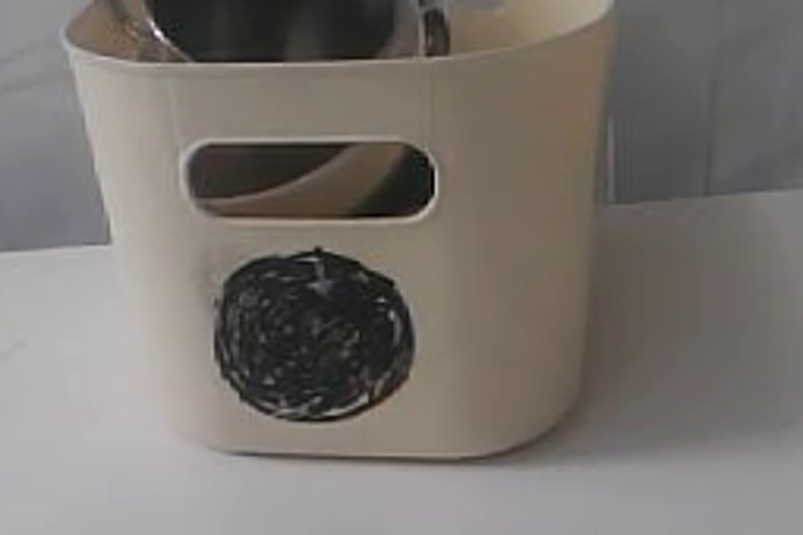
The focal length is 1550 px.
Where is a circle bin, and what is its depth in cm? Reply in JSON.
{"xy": [417, 335], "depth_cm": 49.2}
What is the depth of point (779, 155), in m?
0.77
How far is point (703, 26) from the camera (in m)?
0.74
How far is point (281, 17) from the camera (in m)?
0.52
